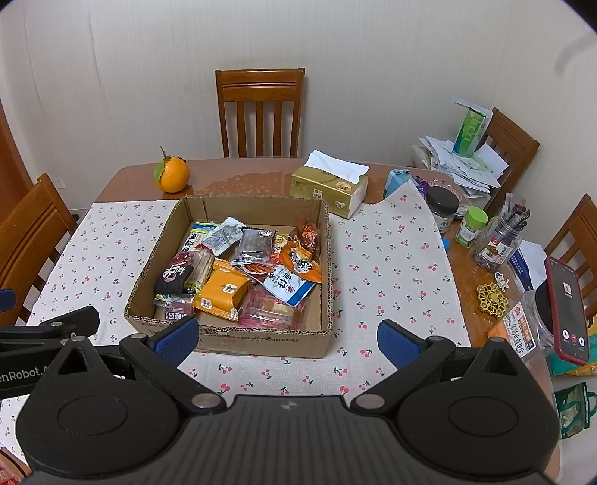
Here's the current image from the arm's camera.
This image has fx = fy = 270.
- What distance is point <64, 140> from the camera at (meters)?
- Approx. 1.188 meters.
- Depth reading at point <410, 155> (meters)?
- Approx. 1.325 meters.
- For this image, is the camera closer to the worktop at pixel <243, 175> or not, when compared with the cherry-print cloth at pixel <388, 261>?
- No.
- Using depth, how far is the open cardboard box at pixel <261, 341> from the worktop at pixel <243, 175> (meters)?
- Approx. 0.442 meters.
